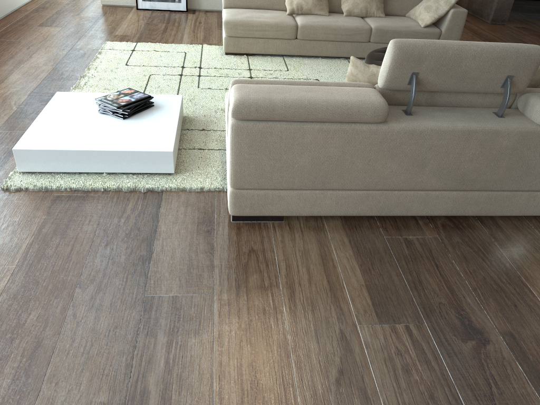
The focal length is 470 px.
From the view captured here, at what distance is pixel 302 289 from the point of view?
2126 mm

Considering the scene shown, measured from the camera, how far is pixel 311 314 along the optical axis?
6.59ft

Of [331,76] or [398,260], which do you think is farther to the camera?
[331,76]

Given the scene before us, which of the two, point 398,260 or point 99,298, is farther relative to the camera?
point 398,260

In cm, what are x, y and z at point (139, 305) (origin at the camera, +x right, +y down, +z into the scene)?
(-55, 44, 199)

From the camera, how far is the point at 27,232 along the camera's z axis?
2341mm

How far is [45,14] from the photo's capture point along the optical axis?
234 inches

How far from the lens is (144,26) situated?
18.9 feet

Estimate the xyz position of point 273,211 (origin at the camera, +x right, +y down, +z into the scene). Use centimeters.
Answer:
(2, 5, 248)

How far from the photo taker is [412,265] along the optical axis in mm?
2318

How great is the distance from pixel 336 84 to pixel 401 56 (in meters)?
0.35

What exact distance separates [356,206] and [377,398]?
108 cm

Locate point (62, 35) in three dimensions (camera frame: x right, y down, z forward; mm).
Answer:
(-2320, -1866, 5228)

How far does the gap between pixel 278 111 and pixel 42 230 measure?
1.33 m

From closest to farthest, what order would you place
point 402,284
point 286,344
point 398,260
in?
point 286,344 < point 402,284 < point 398,260

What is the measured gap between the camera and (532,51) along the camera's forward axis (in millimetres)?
2301

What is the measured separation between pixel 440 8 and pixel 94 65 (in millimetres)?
3585

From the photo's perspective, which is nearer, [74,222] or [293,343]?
[293,343]

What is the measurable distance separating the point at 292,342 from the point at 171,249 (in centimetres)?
79

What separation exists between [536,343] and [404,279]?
23.1 inches

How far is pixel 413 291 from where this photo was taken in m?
2.17

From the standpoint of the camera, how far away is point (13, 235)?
7.59 ft

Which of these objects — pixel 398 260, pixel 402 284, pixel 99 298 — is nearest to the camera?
pixel 99 298
